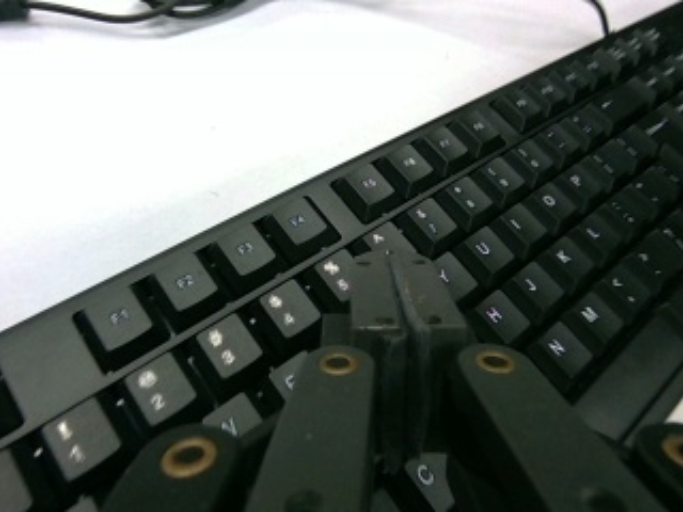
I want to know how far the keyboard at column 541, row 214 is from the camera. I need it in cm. Depth: 16.5 centimetres.
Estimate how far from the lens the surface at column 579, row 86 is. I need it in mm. Looks like 205 millimetres.
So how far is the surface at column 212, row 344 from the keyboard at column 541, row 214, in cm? Looks like 12.0 centimetres.
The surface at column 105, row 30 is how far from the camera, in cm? Looks like 20.6 centimetres.
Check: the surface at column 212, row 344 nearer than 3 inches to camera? nope
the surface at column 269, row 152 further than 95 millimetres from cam yep
